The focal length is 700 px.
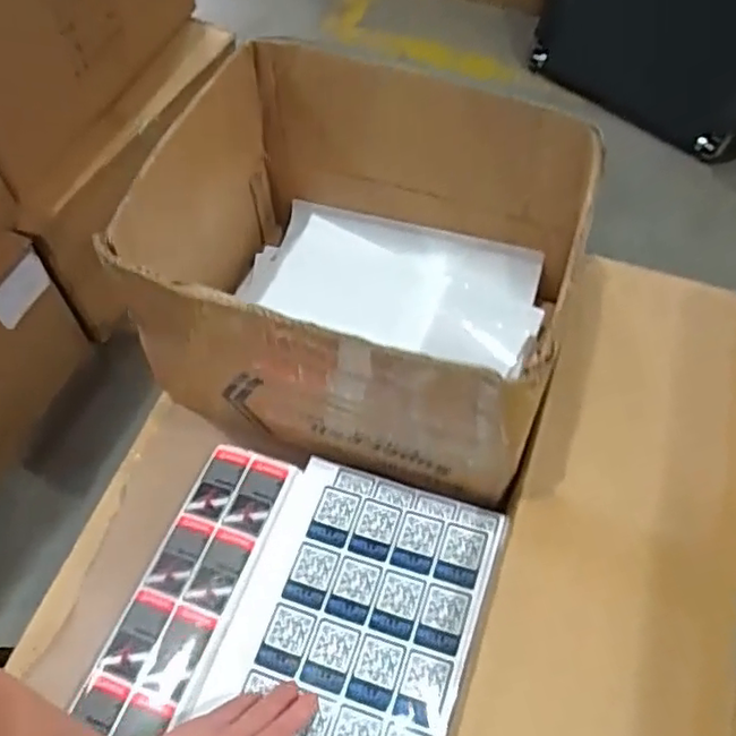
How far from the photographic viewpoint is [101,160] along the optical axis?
3.632 ft

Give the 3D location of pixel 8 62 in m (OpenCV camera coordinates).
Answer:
(-0.561, -0.476, 1.106)

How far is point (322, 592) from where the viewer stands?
56.5 centimetres

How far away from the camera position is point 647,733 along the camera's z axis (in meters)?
0.441

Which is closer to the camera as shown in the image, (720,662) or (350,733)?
(720,662)

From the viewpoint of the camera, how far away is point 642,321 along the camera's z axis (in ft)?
2.054

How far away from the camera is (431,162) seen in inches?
25.15

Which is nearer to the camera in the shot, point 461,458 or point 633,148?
point 461,458

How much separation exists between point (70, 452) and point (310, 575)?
697 millimetres

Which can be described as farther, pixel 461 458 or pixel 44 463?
pixel 44 463

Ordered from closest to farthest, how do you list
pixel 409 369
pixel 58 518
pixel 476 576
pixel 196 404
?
pixel 409 369
pixel 476 576
pixel 196 404
pixel 58 518

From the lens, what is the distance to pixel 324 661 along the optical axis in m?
0.537

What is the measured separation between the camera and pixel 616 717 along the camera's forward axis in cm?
45.0

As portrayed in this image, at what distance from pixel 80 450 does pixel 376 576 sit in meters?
0.725

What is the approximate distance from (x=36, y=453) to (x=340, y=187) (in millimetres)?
705

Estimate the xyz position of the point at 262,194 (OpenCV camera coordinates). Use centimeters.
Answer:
(-11.2, -18.4, 74.5)

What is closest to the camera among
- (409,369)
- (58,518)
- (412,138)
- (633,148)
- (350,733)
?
(409,369)

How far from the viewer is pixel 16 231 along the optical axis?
3.323ft

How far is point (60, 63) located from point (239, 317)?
84.6 centimetres

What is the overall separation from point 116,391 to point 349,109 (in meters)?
0.742

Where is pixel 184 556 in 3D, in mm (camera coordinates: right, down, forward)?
(-152, 156, 577)

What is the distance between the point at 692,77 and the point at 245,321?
6.018ft

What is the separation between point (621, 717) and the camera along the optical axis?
45.0 centimetres
